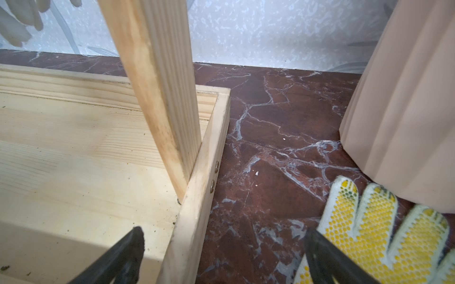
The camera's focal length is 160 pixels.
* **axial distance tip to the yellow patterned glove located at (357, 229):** 42 mm
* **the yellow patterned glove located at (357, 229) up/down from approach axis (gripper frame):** down: 51 mm
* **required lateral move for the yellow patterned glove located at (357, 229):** right
